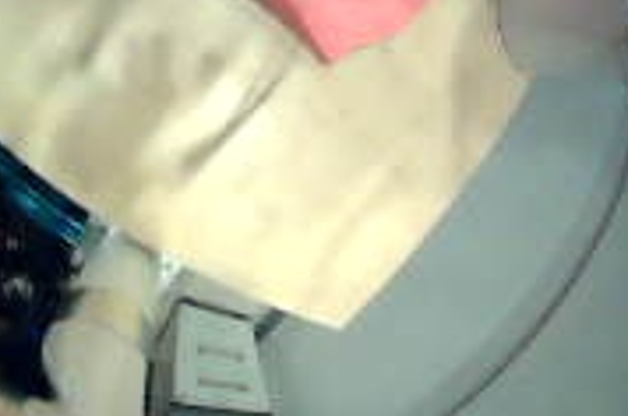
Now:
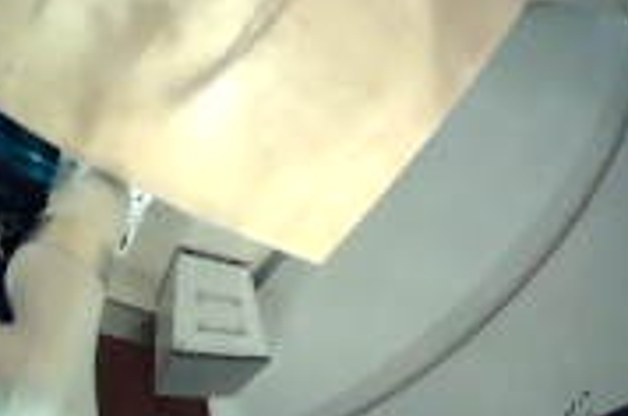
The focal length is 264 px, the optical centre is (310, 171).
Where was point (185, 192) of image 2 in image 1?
[217, 264]
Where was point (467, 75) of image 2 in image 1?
[480, 153]
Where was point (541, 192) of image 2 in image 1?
[545, 250]
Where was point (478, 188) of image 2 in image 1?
[484, 248]
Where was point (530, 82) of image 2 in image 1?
[533, 144]
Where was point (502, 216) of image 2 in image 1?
[508, 275]
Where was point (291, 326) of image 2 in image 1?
[292, 383]
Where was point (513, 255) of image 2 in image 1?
[519, 313]
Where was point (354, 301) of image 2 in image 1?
[360, 360]
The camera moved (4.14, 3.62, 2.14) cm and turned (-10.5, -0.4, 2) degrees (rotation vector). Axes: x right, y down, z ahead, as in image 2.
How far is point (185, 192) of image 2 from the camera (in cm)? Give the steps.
In image 1: (217, 264)
Lens distortion: too large to triangulate
Depth ~ 30.3 cm
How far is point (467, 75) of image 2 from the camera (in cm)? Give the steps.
In image 1: (480, 153)
Lens distortion: too large to triangulate
Depth ~ 35.3 cm
